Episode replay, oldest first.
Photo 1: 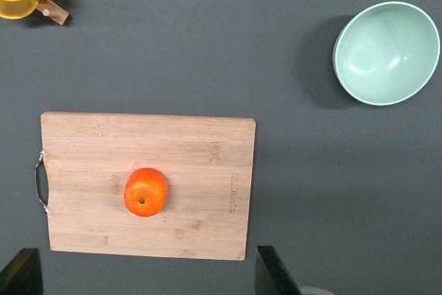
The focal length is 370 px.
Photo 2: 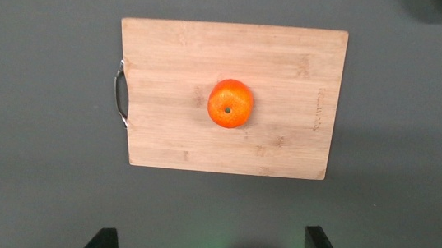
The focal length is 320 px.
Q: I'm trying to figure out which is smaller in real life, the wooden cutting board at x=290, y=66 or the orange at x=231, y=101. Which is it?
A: The orange.
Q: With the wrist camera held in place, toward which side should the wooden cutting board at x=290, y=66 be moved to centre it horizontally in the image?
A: Left.
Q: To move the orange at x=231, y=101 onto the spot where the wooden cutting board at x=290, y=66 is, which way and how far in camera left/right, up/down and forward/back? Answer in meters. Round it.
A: Right: 0.09 meters, up: 0.06 meters, forward: 0.03 meters.
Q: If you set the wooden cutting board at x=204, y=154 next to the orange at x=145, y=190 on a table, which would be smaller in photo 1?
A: The orange.
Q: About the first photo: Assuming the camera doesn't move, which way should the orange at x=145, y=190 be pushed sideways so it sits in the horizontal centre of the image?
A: Right.
